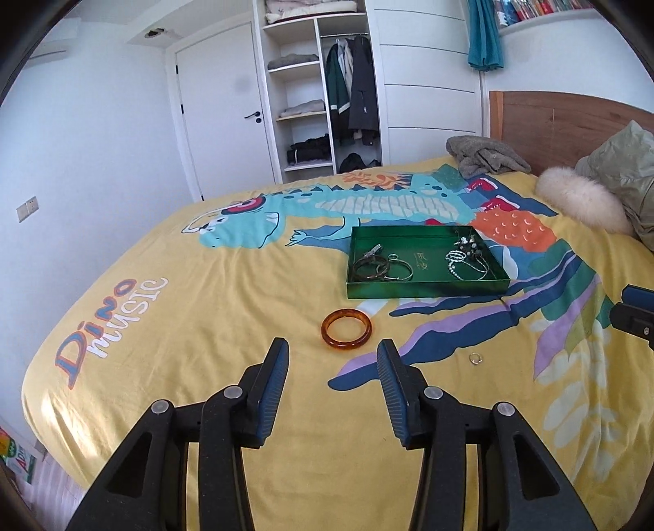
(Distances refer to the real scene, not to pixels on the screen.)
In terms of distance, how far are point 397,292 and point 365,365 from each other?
0.14 meters

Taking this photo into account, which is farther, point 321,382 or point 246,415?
point 321,382

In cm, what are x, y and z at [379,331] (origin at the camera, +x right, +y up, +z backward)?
(7.0, -7.9, -36.3)

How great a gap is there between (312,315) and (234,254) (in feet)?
1.00

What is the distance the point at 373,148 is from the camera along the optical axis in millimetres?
1711

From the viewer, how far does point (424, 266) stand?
0.48m

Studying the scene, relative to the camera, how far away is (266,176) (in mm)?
2128

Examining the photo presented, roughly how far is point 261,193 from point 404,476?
113.3 centimetres

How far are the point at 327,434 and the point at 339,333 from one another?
6.30 inches

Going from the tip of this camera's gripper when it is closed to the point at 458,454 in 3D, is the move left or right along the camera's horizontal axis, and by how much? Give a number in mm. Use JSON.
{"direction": "right", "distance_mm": 33}

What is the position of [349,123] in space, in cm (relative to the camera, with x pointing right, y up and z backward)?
(10.9, 99.0, -139.1)

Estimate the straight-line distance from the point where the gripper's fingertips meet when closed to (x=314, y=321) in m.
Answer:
0.27

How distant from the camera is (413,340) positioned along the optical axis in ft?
1.10

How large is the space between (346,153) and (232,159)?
109.0 cm

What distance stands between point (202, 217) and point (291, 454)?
3.224 feet

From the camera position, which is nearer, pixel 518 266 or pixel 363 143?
pixel 518 266

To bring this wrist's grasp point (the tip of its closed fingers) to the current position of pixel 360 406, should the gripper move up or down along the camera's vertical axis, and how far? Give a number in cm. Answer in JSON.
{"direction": "down", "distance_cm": 11.8}

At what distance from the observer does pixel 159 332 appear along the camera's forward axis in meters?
0.39

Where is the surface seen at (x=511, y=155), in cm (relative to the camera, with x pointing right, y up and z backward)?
(70.3, 48.6, -71.7)

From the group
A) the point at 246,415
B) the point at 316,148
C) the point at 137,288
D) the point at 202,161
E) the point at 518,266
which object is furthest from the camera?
the point at 202,161

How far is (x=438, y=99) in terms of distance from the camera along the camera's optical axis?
1.21 meters

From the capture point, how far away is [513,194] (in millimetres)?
605

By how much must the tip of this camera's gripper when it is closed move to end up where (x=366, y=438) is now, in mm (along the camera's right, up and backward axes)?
(38, -143, -106)

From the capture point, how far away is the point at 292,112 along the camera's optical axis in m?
1.46

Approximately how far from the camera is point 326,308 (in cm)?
41.4

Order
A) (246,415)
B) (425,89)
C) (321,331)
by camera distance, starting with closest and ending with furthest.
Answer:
(246,415) < (321,331) < (425,89)

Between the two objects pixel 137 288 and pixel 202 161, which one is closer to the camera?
pixel 137 288
